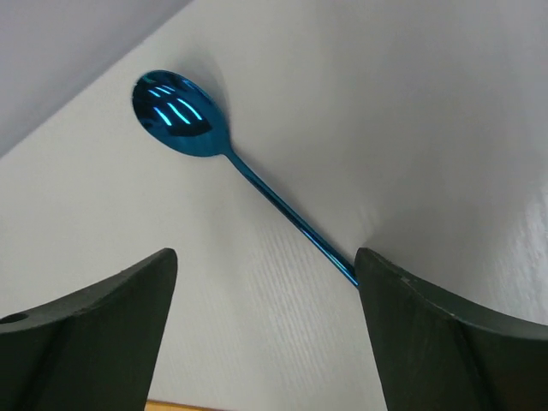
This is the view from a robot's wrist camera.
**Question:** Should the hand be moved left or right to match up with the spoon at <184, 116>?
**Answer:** left

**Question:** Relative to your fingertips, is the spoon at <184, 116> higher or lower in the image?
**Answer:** higher

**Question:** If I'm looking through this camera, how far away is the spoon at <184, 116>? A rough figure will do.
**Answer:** 17 centimeters

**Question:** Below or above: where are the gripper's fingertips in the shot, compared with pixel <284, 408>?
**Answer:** above

